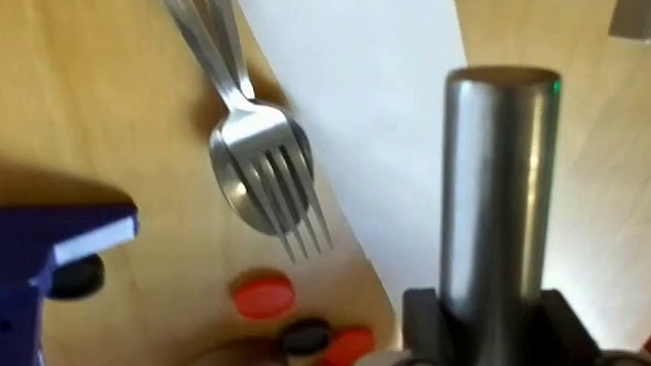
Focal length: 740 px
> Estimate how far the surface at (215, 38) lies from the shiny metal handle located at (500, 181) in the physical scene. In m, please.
0.152
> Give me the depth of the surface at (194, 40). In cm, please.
26.2
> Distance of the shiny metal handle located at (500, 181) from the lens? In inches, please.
5.6
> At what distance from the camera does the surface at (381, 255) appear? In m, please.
0.386
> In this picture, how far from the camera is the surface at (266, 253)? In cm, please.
37.0
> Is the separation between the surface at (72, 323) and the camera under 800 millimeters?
yes
